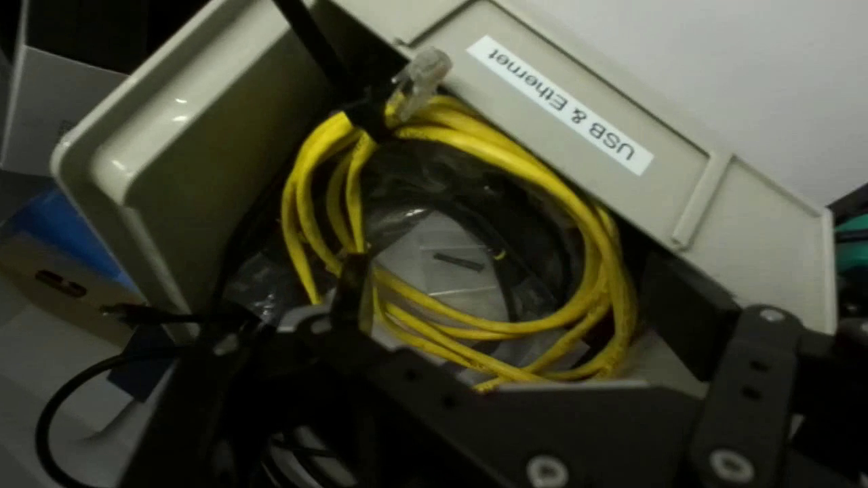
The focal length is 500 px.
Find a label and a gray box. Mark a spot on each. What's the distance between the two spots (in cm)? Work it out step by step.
Label: pixel (562, 105), depth ≈ 16.3 cm
Gray box: pixel (645, 203), depth ≈ 15.7 cm
Offset across the image ≈ 4.1 cm
Depth offset = 16.3 - 15.7 = 0.6 cm
Distance = √(offset across the image² + depth offset²) = √(4.1² + 0.6²) = 4.1 cm
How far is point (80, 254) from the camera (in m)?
0.313
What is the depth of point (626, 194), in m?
0.157
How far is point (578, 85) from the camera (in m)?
0.166
